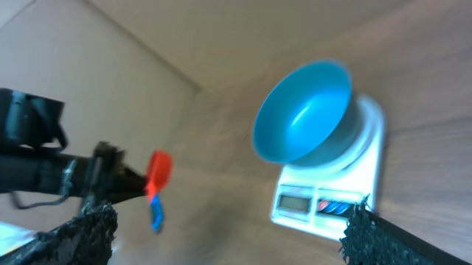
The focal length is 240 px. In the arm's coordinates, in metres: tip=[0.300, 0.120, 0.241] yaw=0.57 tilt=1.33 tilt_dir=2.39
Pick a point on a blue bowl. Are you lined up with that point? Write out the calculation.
Blue bowl: at (305, 107)
Spot straight below the gripper: below the picture
Gap right in the picture ≈ -0.033 m
Gap up in the picture ≈ 0.281 m
Picture right, in the arm's axes = (cos(yaw), sin(yaw)) = (cos(0.57), sin(0.57)) = (0.842, 0.540)
Picture up, in the arm's axes = (-sin(yaw), cos(yaw)) = (-0.540, 0.842)
Move = gap right × picture right + gap up × picture up = -0.033 × (0.842, 0.540) + 0.281 × (-0.540, 0.842) = (-0.180, 0.219) m
Goal = tip + move = (0.300, 0.120) + (-0.180, 0.219) = (0.120, 0.339) m
Length of the move = √((-0.180)² + 0.219²) = 0.283 m
Lined up (within 0.02 m)? 0.283 ≥ 0.02, so no
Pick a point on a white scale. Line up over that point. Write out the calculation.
White scale: at (320, 191)
Spot straight below the gripper: below the picture
Gap right in the picture ≈ -0.061 m
Gap up in the picture ≈ 0.142 m
Picture right, in the arm's axes = (cos(yaw), sin(yaw)) = (cos(0.57), sin(0.57)) = (0.842, 0.540)
Picture up, in the arm's axes = (-sin(yaw), cos(yaw)) = (-0.540, 0.842)
Move = gap right × picture right + gap up × picture up = -0.061 × (0.842, 0.540) + 0.142 × (-0.540, 0.842) = (-0.128, 0.087) m
Goal = tip + move = (0.300, 0.120) + (-0.128, 0.087) = (0.172, 0.207) m
Length of the move = √((-0.128)² + 0.087²) = 0.155 m
Lined up to begin with (within 0.02 m)? 0.155 ≥ 0.02, so no
